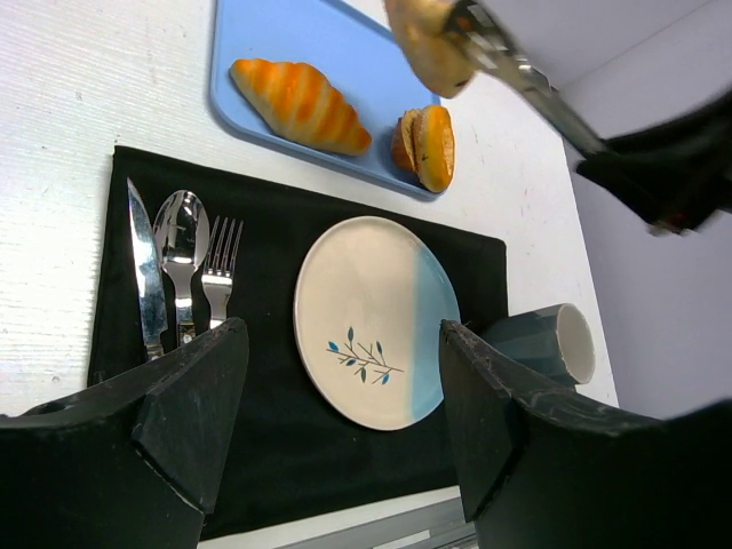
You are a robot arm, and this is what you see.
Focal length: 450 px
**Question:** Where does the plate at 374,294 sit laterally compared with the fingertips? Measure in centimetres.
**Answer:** Just about 2.1 centimetres to the right.

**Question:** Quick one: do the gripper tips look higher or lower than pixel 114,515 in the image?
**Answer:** The gripper tips are higher in the image.

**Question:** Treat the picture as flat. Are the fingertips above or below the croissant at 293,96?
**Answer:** The fingertips appear below the croissant at 293,96 in the picture.

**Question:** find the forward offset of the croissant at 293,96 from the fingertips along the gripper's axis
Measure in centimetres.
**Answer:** 30.4 centimetres or so.

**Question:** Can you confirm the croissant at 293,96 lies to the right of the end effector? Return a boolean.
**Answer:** False

